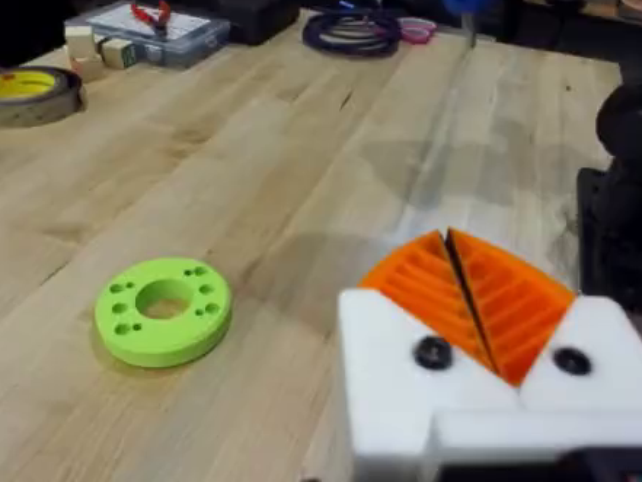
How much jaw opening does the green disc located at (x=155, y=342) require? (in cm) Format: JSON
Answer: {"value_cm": 8.6}
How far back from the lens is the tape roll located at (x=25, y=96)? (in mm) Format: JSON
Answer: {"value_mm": 599}
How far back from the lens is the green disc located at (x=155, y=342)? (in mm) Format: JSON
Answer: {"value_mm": 329}
